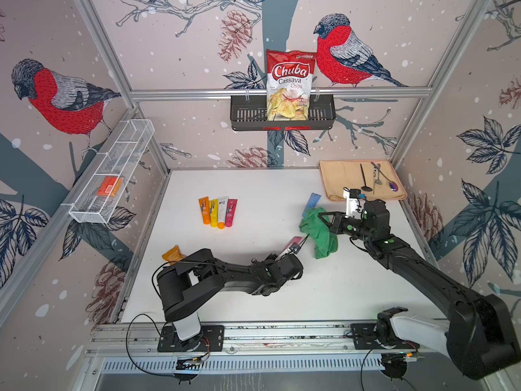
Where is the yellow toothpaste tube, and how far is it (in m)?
(213, 204), 1.082 m
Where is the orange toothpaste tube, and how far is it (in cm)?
(204, 202), 108.7 cm
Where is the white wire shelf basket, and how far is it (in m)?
(130, 139), 0.912 m
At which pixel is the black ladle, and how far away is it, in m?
(366, 188), 1.142 m
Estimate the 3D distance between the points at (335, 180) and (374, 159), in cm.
25.4
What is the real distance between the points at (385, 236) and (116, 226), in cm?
92.4
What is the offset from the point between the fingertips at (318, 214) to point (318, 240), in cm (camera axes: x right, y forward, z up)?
0.1, 0.0, -9.1
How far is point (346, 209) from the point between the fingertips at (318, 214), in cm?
10.8
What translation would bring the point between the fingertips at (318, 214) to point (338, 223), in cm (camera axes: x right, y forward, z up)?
3.7, -10.1, -1.5
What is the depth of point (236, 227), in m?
1.01
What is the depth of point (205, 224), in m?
1.02
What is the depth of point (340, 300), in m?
0.84
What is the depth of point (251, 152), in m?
1.22
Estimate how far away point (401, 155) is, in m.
1.19
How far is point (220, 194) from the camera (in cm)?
112.7
